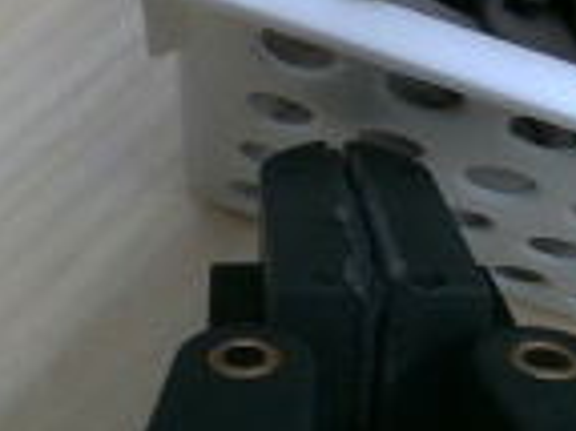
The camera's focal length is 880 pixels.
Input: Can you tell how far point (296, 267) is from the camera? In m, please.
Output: Approx. 0.080 m.
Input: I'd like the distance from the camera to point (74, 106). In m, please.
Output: Approx. 0.154 m.
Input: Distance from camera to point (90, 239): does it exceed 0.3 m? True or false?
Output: False.
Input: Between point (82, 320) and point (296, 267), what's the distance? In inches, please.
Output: Approx. 2.8 in.
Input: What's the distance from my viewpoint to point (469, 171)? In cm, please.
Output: Approx. 9.8 cm.
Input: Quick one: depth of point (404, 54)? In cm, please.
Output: Approx. 7.3 cm.
